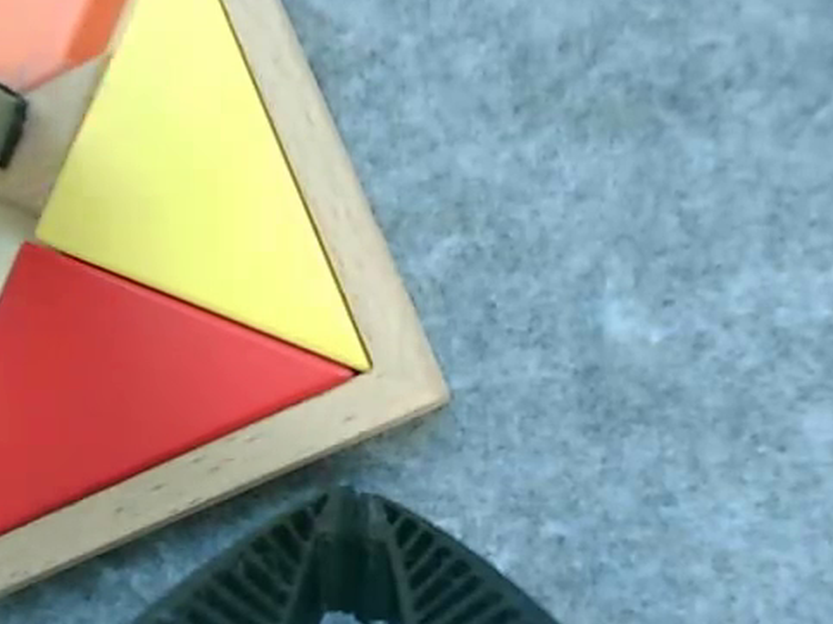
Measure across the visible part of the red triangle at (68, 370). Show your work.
True size ≈ 4.6 cm
Opposite edges: (18, 257), (118, 481)
Size in pixels = √((118 − 18)² + (481 − 257)²) = 245 px
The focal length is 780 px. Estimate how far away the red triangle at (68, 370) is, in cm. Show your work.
Depth = focal length × true size / size in pixels = 780 × 4.6 / 245 = 14.6 cm
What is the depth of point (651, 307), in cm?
13.3
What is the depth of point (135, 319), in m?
0.14
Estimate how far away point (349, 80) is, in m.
0.15
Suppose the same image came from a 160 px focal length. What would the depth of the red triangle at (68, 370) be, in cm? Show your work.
Depth = focal length × true size / size in pixels = 160 × 4.6 / 245 = 3.0 cm
